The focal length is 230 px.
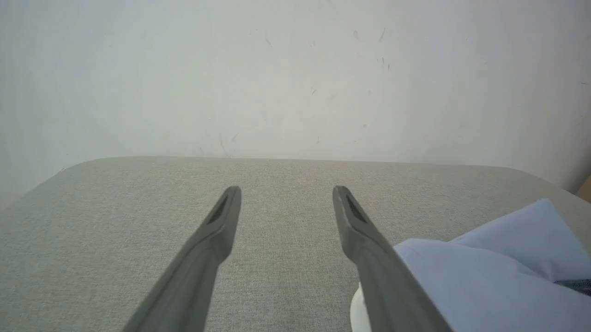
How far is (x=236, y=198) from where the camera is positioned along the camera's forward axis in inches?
3.61

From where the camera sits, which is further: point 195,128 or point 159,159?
point 195,128

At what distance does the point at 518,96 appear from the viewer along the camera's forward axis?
631 millimetres

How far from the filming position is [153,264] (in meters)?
0.227

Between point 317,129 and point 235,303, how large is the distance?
19.06 inches

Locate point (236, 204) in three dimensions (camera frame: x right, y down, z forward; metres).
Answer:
(-0.023, 0.018, 0.091)

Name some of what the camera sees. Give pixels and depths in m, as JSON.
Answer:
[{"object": "pale wall", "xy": [296, 69], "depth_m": 0.540}]

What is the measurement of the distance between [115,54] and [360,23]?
54.2cm

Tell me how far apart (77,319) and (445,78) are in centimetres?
79.0

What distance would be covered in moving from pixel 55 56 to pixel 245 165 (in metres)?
0.486

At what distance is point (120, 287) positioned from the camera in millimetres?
205

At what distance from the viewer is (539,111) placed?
66.3cm

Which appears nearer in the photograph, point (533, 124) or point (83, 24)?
point (83, 24)

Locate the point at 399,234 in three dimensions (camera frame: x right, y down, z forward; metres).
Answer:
(0.132, 0.094, 0.282)

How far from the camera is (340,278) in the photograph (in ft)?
0.739

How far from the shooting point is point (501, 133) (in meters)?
0.687

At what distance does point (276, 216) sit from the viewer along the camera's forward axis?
30.2cm

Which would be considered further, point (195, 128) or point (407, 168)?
point (195, 128)
